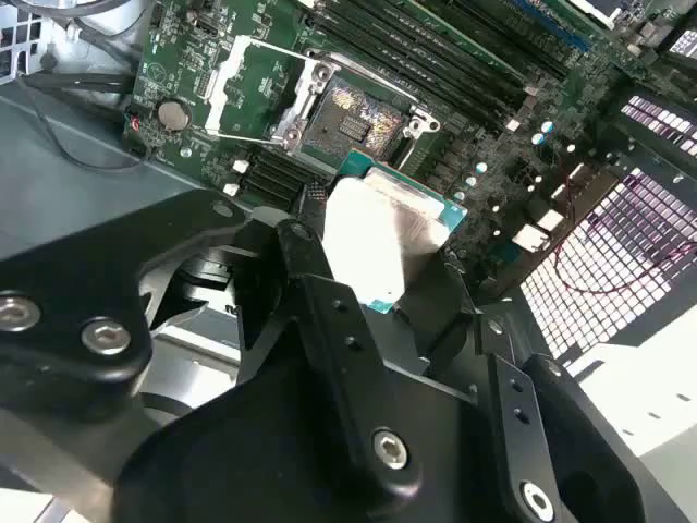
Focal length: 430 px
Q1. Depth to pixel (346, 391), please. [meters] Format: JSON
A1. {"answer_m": 0.067}

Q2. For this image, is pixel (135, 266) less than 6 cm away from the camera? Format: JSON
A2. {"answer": false}

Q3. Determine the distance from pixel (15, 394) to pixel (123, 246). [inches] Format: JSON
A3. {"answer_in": 1.2}

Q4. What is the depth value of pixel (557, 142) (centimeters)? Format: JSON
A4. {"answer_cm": 30.0}

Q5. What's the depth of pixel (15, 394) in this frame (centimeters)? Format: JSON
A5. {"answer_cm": 5.3}

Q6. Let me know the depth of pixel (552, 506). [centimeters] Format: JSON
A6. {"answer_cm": 6.6}

